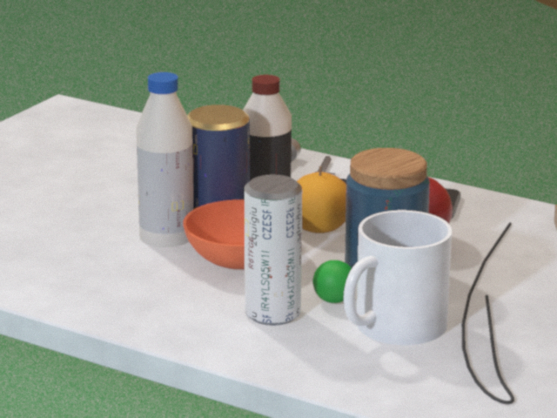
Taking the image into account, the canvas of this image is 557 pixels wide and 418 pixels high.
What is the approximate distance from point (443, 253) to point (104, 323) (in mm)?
325

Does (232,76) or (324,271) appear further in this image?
(232,76)

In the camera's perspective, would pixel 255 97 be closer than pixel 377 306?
No

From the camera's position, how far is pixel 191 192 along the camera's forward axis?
1.788 m

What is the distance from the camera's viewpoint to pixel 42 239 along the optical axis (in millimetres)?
1809

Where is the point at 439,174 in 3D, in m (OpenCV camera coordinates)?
(0.374, -0.080, 4.044)

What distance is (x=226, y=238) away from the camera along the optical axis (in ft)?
5.882

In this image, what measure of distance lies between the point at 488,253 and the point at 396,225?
17.0cm

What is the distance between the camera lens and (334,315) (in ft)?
5.422

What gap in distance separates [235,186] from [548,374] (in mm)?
416

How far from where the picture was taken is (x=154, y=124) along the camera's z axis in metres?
1.744

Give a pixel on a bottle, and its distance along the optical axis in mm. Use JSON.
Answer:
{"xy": [164, 165], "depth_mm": 1755}

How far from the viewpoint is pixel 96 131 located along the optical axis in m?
2.091

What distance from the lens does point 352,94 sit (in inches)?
178.74

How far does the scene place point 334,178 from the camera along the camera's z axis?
5.934 feet

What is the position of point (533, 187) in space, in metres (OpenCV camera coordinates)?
(0.582, -0.049, 3.975)

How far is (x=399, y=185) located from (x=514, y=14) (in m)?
3.612

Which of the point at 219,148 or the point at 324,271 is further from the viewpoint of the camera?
the point at 219,148
